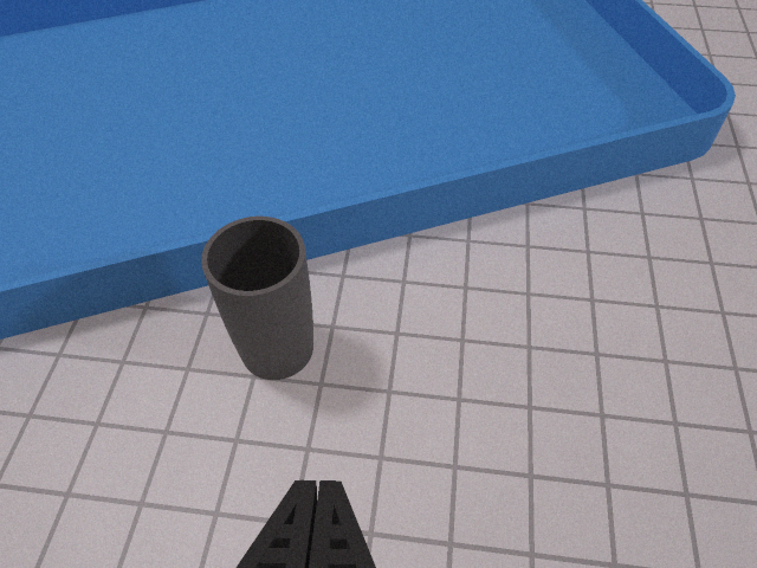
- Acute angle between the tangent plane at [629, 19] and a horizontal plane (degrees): 90
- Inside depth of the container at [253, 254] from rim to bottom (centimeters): 5.1
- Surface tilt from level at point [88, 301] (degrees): 90
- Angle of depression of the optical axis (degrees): 53
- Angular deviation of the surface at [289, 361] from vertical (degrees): 4
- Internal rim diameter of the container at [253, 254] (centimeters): 2.8
